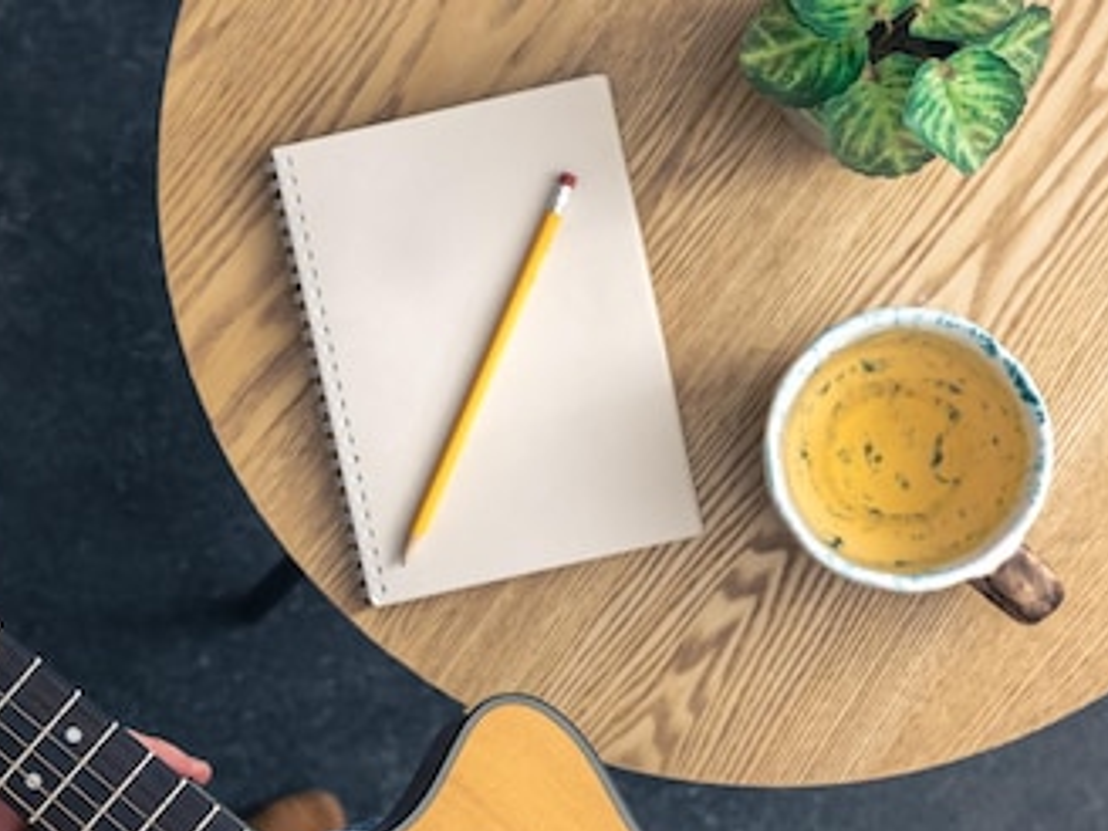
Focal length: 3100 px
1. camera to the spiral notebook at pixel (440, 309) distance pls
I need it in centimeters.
Its depth is about 132.9 centimeters.
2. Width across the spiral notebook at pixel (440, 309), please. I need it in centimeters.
That'd be about 14.6 centimeters.
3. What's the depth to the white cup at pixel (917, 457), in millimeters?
Around 1307 millimeters.
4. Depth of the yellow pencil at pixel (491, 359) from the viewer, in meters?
Roughly 1.323 meters.
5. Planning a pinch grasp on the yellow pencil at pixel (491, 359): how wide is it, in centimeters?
Just about 0.6 centimeters.
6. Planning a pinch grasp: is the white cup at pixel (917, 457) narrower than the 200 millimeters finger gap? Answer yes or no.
yes
